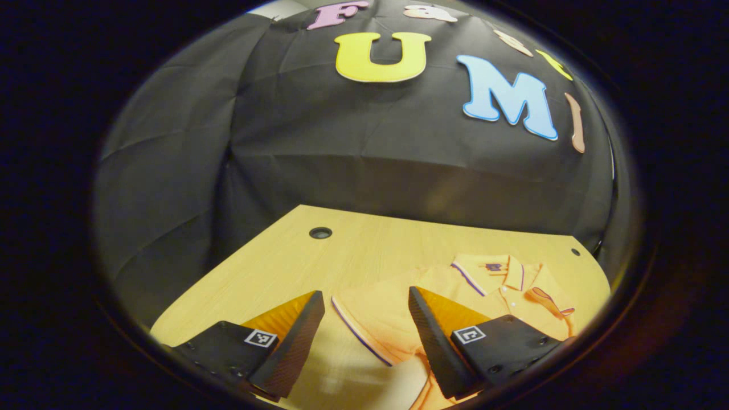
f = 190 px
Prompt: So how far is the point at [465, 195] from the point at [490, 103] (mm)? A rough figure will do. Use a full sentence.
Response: A string stretched from the point at [465, 195] to the point at [490, 103] would measure 335 millimeters.

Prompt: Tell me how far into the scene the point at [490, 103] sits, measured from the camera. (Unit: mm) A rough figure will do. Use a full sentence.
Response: Measured from the camera, the point at [490, 103] is 349 millimeters away.

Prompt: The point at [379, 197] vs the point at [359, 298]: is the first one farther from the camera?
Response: yes

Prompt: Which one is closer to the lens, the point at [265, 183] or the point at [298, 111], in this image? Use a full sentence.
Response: Weighing the point at [265, 183] against the point at [298, 111] for camera distance, the nearer is the point at [298, 111].

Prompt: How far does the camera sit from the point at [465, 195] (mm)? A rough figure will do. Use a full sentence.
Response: The point at [465, 195] lies at roughly 456 millimeters from the camera.

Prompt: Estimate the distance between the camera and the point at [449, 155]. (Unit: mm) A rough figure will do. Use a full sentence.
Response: The point at [449, 155] lies at roughly 431 millimeters from the camera.

